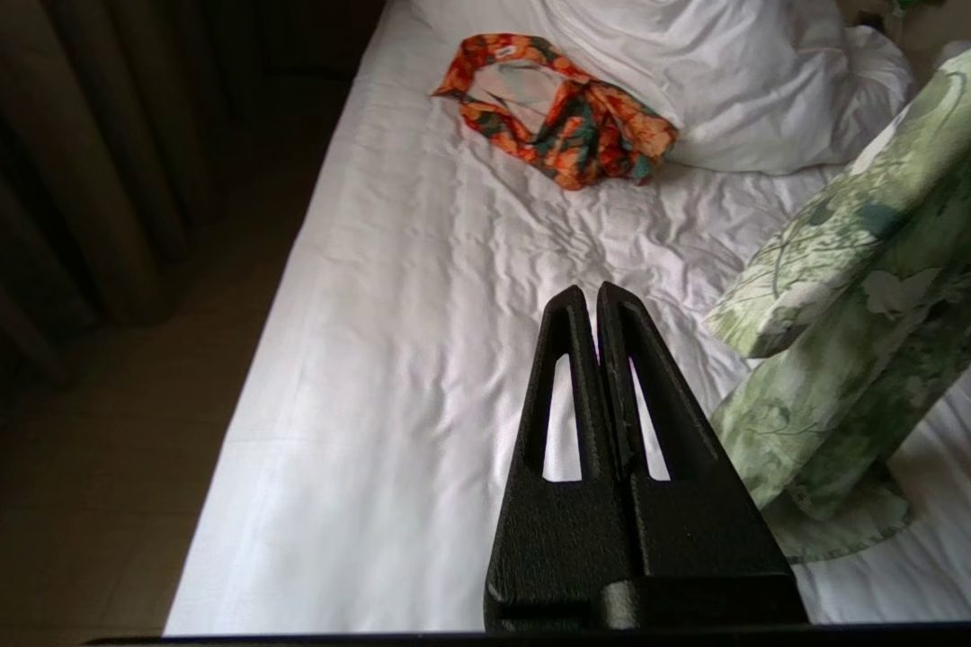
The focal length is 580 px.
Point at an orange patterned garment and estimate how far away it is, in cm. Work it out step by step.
Location: (565, 118)
Edge pixels: (523, 161), (583, 69)
Size in pixels = sqrt((583 - 523)^2 + (161 - 69)^2) = 110 px
Physical size: about 19.6 cm
Depth = focal length * physical size / size in pixels = 580 * 19.6 / 110 = 103.3 cm
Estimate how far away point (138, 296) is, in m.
1.277
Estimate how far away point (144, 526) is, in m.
1.067
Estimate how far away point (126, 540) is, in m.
1.048
